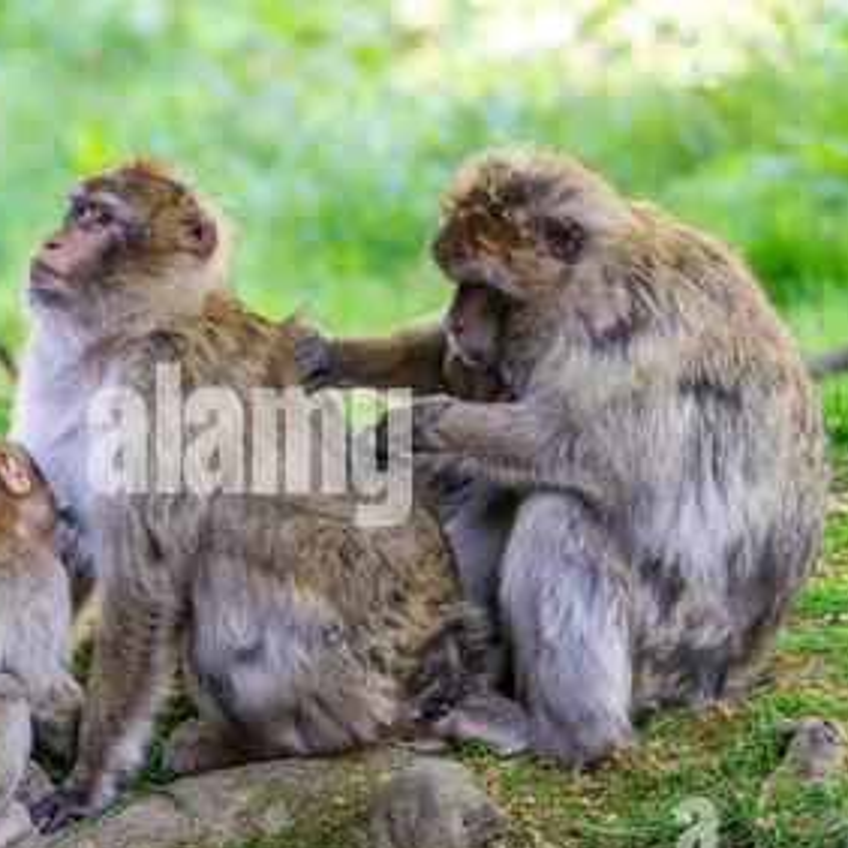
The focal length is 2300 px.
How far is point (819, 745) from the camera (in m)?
6.13
